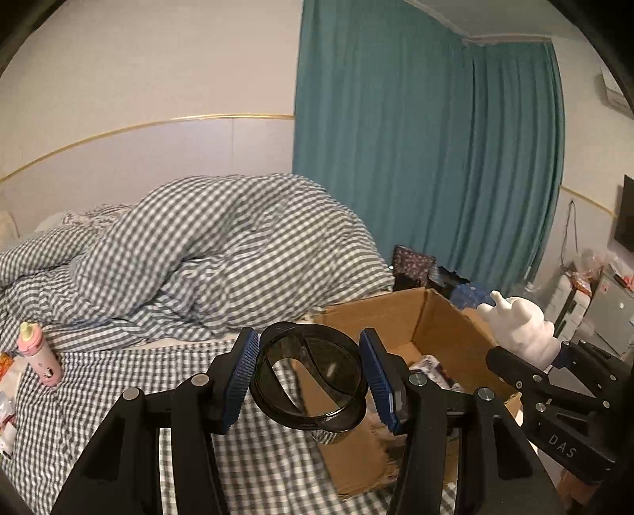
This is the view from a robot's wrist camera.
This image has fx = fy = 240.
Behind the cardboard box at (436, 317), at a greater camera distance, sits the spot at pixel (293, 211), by 5.8 inches.
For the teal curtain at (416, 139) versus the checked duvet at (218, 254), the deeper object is the teal curtain.
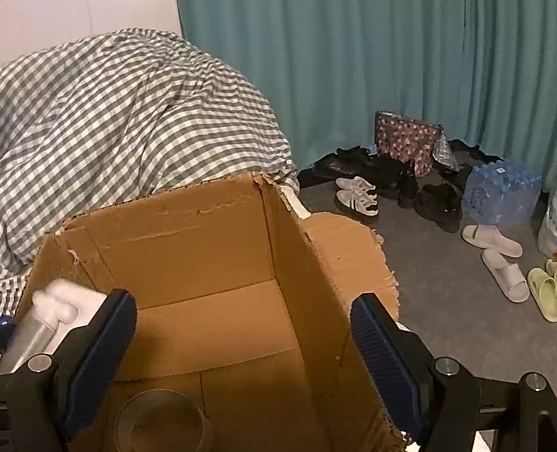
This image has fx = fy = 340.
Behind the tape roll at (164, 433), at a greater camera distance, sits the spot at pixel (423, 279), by 36.0 inches.
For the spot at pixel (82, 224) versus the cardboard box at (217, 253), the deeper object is the cardboard box at (217, 253).
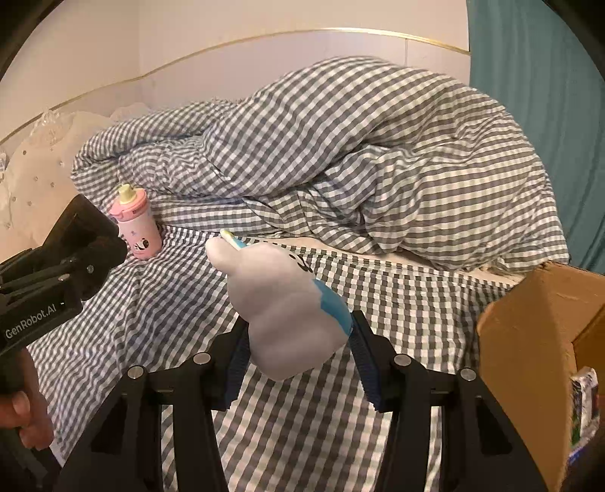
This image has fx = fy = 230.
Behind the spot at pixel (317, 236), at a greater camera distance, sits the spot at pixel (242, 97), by 24.9 inches.
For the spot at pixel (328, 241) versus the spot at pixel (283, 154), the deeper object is the spot at pixel (328, 241).
